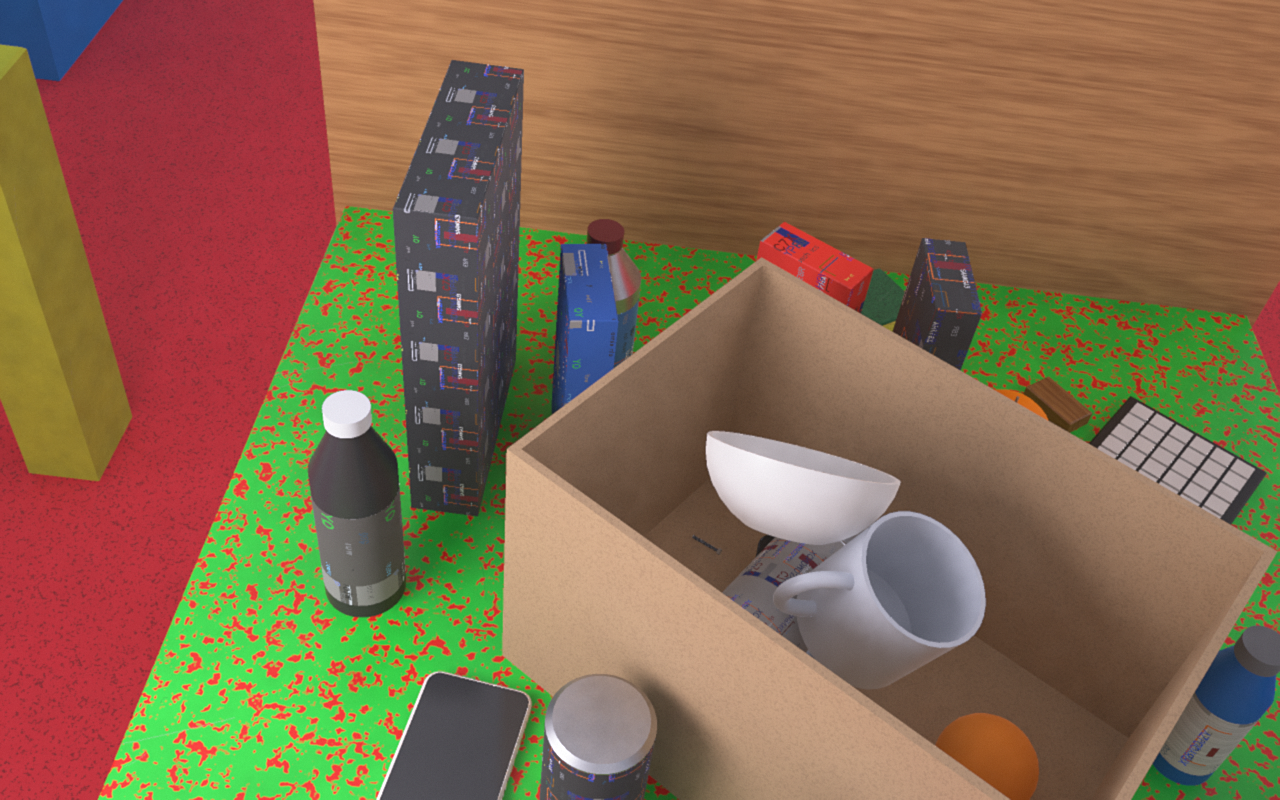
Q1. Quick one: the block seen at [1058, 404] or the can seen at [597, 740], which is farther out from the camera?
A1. block

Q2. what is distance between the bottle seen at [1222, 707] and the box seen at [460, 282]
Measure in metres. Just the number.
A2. 0.567

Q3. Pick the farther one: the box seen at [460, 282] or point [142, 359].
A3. point [142, 359]

